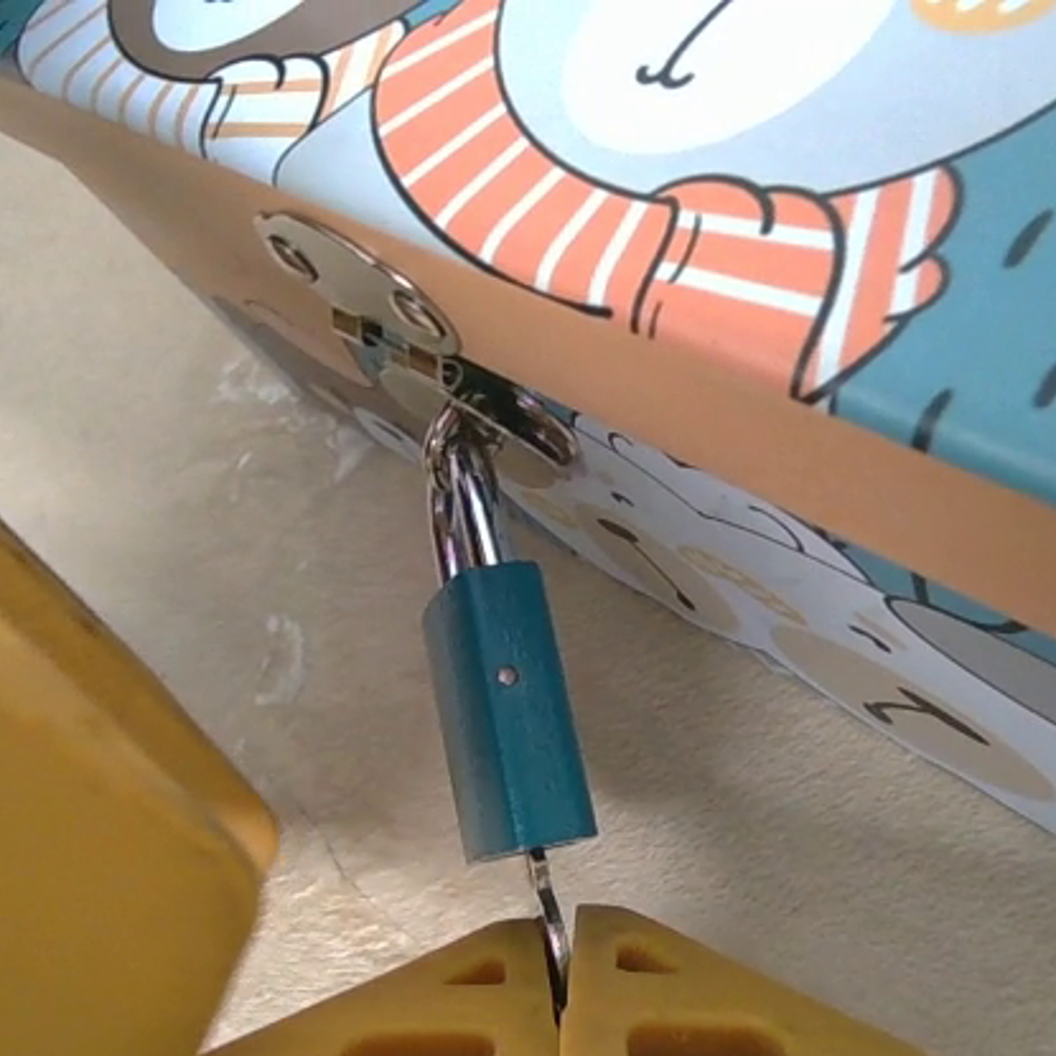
[INFO] length (the tiny teal padlock at column 517, row 769): 0.041 m
[INFO] the tiny teal padlock at column 517, row 769 range from camera: 0.082 m
